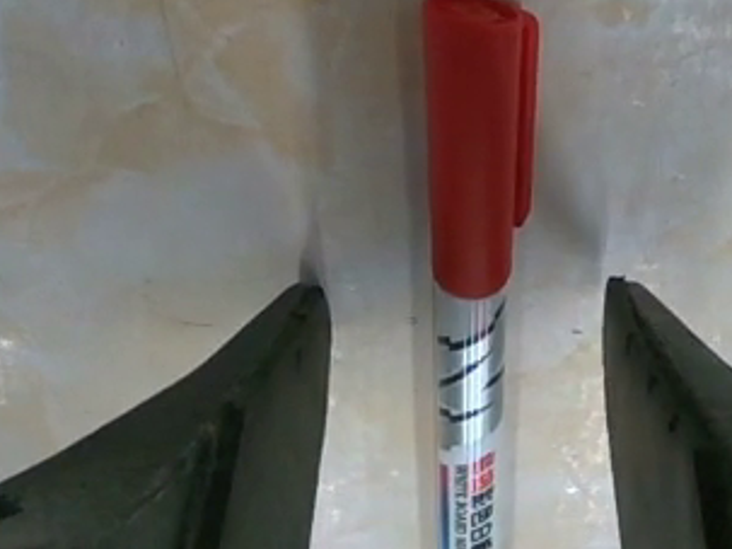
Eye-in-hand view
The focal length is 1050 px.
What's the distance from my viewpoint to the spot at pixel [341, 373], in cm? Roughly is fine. approx. 16 centimetres
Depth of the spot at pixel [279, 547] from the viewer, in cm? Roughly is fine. approx. 11 centimetres
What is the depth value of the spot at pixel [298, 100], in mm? approx. 132 millimetres
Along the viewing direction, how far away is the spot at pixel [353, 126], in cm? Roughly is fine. approx. 14 centimetres
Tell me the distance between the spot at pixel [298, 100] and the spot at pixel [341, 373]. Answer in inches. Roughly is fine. approx. 2 inches
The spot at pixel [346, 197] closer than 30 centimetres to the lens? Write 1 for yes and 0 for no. 1
